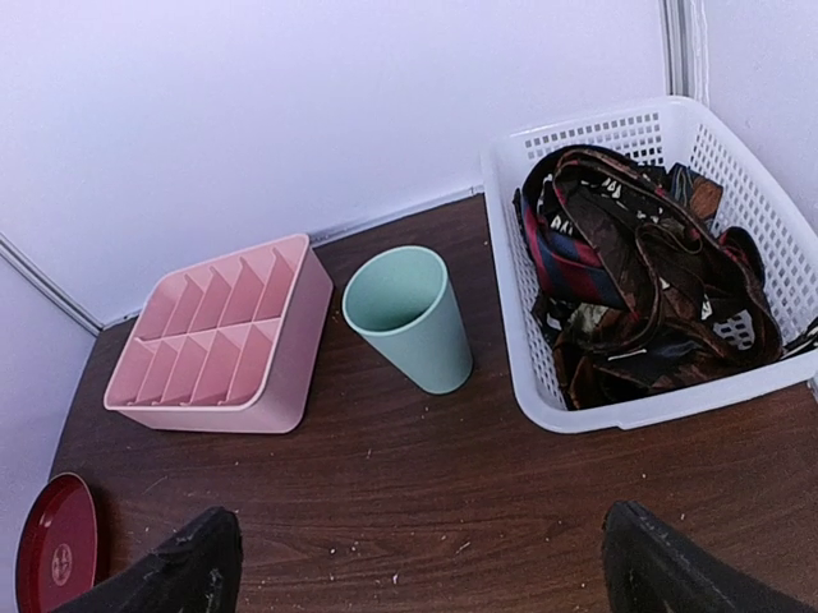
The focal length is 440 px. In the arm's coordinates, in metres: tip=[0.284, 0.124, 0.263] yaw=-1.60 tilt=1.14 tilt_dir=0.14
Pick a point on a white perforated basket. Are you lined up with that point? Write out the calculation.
White perforated basket: pixel (602, 413)
Spot straight below the gripper: (540, 580)
Error right in the image ~ 0.060 m
Error up in the image ~ 0.087 m
Image right, in the arm's axes = (cos(yaw), sin(yaw)) = (cos(-1.60), sin(-1.60)) = (-0.029, -1.000)
Image up, in the arm's axes = (-sin(yaw), cos(yaw)) = (1.000, -0.029)
Move = error right * image right + error up * image up = 0.060 * (-0.029, -1.000) + 0.087 * (1.000, -0.029) = (0.085, -0.063) m
Target = tip + move = (0.284, 0.124) + (0.085, -0.063) = (0.369, 0.061) m
Length of the move = sqrt(0.085**2 + (-0.063)**2) = 0.106 m
Lined up (within 0.02 m)? 0.106 >= 0.02, so no
